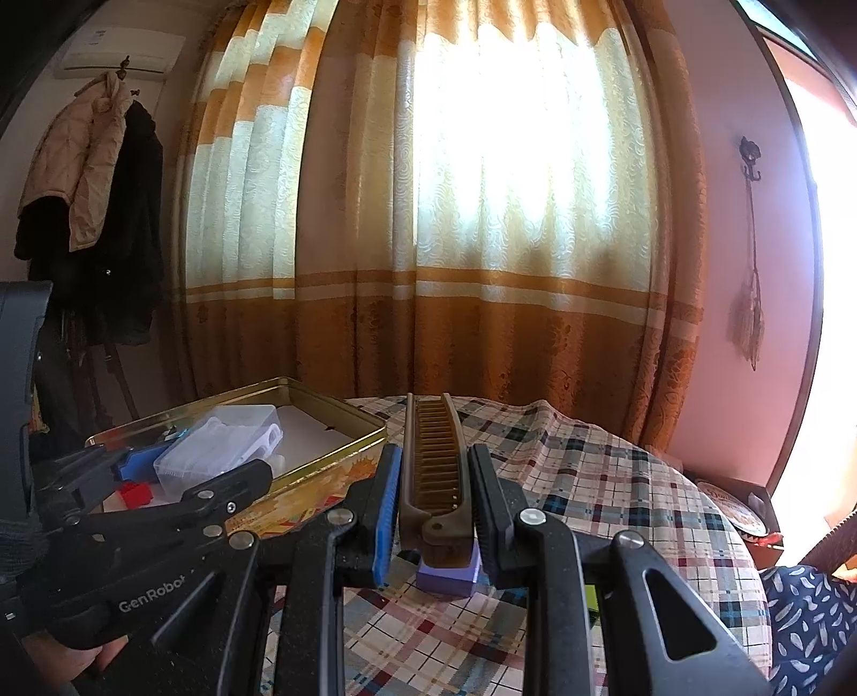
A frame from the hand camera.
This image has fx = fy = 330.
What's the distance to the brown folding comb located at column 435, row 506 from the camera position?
Maybe 3.7 inches.
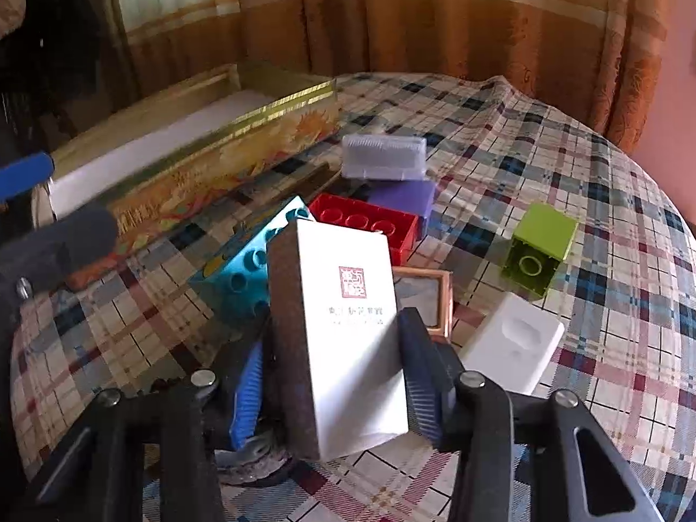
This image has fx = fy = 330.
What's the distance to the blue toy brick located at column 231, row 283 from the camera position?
Maybe 5.3 inches.
